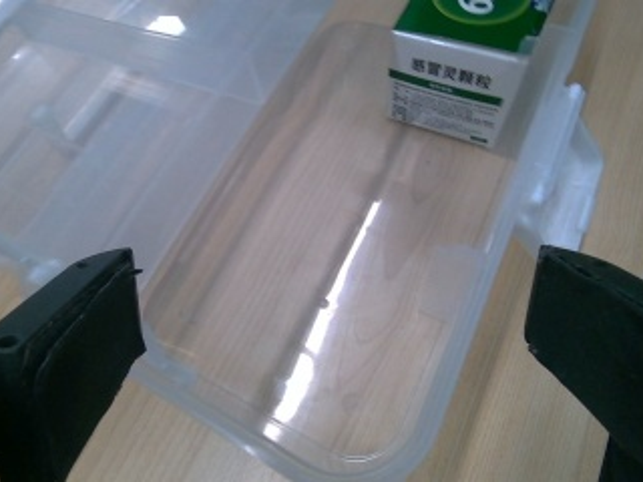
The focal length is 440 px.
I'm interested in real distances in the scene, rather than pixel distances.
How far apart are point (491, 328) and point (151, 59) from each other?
0.352m

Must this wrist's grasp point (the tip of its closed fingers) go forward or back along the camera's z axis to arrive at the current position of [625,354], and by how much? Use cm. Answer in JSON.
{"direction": "back", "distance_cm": 3.7}

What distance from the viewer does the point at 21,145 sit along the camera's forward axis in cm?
35.7

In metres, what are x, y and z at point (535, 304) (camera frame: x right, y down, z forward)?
(0.046, 0.014, 0.097)

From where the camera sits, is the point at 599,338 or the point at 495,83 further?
the point at 495,83

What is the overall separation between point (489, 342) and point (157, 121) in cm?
29.3

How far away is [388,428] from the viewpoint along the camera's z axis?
237 millimetres

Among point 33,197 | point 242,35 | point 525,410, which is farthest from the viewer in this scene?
point 242,35

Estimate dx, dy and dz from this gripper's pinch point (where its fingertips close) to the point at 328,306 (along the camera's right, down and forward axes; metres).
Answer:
(0.004, 0.033, 0.156)

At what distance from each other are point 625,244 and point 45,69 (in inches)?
19.05

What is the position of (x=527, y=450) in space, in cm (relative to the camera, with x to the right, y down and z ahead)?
(10.2, 10.5, 22.5)

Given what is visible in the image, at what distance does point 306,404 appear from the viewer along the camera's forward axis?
0.813 feet

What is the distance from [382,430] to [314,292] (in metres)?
0.088

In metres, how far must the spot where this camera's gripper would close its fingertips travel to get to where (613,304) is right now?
0.061

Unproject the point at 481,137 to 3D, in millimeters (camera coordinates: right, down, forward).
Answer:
(105, -68, 297)

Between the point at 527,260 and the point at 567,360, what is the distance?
0.192 m

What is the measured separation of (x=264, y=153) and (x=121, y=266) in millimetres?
252

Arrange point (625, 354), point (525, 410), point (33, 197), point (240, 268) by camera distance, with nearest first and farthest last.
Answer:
point (625, 354) < point (525, 410) < point (240, 268) < point (33, 197)

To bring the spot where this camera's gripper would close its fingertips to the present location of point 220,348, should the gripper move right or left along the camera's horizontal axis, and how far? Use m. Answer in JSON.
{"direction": "left", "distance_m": 0.063}

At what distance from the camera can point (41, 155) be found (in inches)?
13.74

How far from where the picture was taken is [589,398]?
8.5 centimetres

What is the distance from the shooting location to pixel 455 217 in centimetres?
28.6

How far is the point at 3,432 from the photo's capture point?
57mm

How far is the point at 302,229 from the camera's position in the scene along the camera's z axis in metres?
0.294

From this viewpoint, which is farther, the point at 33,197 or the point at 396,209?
the point at 33,197

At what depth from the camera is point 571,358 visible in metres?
0.089

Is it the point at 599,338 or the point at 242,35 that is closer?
the point at 599,338
